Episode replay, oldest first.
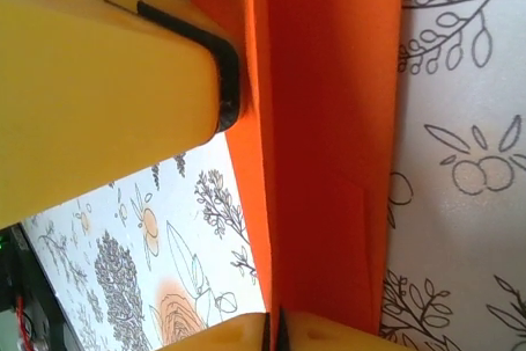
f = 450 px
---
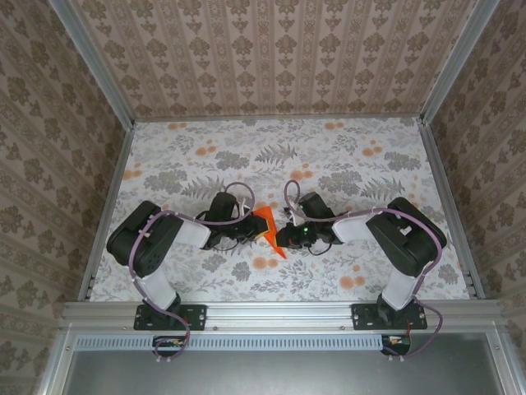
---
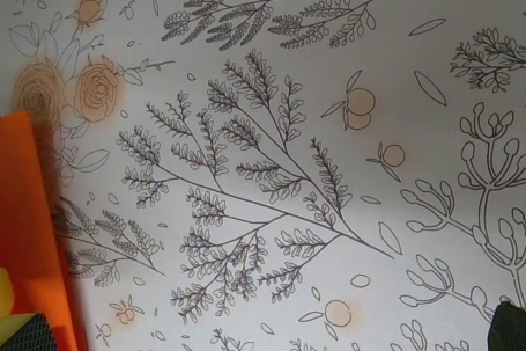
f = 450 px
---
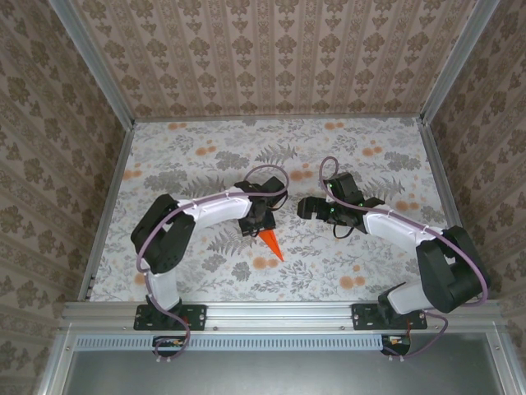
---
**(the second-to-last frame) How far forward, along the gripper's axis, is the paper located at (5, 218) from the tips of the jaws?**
11.8 centimeters

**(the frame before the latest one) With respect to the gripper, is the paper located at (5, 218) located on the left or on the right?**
left

